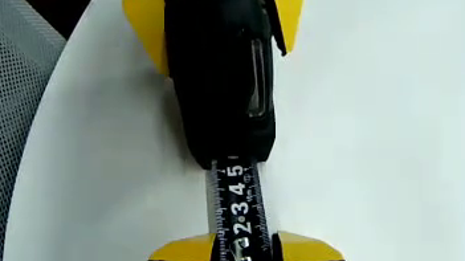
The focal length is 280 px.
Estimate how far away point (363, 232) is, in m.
0.124
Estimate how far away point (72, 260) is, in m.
0.117
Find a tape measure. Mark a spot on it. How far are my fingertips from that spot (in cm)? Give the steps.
Where the fingertips would meet: at (246, 232), depth: about 12.5 cm
Tape measure: at (244, 237), depth: about 11.3 cm
Ahead = object depth - fingertip depth = 11.3 - 12.5 = -1.2 cm
Right of the fingertips: about -0.1 cm
Down from the fingertips: about -0.3 cm
Straight-line distance = sqrt(ahead^2 + right^2 + down^2) = sqrt((-1.2)^2 + (-0.1)^2 + (-0.3)^2) = 1.2 cm
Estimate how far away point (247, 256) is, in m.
0.108
